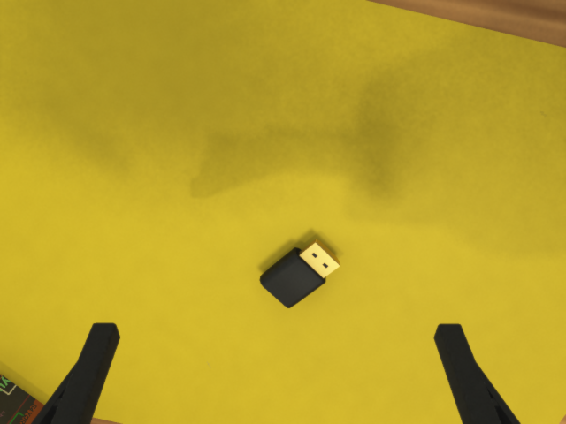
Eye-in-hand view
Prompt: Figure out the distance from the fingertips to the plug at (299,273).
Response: About 4.8 centimeters.

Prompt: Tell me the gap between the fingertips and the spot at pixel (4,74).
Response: About 13.1 centimeters.

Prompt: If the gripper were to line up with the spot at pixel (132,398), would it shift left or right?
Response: Left.

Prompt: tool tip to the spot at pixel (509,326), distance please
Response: About 11.4 centimeters.

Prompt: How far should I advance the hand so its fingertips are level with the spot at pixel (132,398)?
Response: About 4.0 centimeters.

